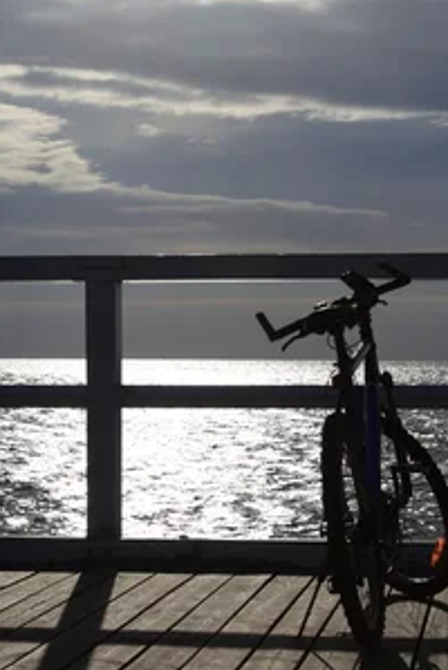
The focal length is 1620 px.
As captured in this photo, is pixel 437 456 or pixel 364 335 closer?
pixel 364 335

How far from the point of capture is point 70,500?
33.7 m

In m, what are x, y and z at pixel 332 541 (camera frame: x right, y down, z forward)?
(0.32, 0.60, 4.73)

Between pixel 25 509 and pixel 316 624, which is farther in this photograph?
pixel 25 509

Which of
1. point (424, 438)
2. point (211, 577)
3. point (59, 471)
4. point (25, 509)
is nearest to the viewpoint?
point (211, 577)

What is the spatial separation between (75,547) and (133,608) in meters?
1.06

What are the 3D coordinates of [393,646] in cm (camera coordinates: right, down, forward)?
(51, 93, 484)

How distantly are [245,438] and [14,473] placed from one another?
24722 mm

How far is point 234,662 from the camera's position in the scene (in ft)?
15.0

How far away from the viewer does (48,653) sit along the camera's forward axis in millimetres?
4697

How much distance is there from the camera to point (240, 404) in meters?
6.33

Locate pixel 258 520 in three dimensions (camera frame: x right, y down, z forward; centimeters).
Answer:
(61, 329, 2868)

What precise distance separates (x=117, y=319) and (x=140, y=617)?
149 centimetres

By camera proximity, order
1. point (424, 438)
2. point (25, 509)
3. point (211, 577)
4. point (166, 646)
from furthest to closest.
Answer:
point (424, 438)
point (25, 509)
point (211, 577)
point (166, 646)

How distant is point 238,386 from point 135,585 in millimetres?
900

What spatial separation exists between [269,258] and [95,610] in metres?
1.61

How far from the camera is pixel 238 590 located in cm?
582

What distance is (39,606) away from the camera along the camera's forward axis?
551cm

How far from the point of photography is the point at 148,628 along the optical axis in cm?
508

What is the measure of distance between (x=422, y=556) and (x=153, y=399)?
1.21m

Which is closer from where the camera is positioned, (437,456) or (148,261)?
(148,261)

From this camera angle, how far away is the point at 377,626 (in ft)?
15.6

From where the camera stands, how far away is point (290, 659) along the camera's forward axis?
15.1 ft
